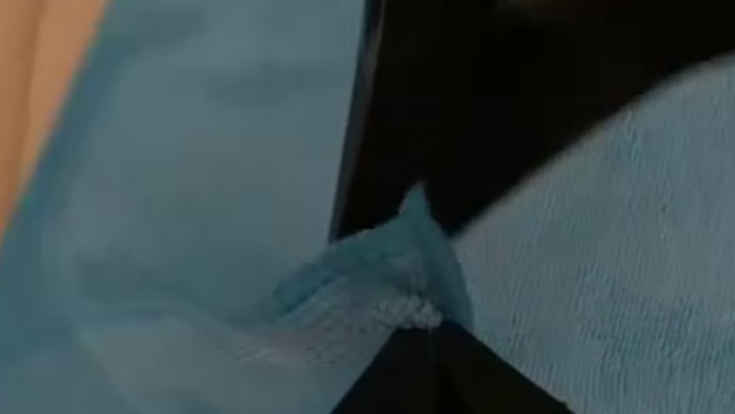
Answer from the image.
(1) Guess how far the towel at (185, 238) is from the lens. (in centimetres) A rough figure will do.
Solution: 20 centimetres
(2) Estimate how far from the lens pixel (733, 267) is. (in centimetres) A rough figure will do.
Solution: 22 centimetres
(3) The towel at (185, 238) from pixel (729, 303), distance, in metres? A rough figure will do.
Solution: 0.17 metres
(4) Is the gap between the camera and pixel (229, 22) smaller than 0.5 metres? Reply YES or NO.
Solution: YES
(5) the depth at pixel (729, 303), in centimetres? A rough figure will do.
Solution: 21 centimetres
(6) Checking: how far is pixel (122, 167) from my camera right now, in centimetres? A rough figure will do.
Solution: 21 centimetres
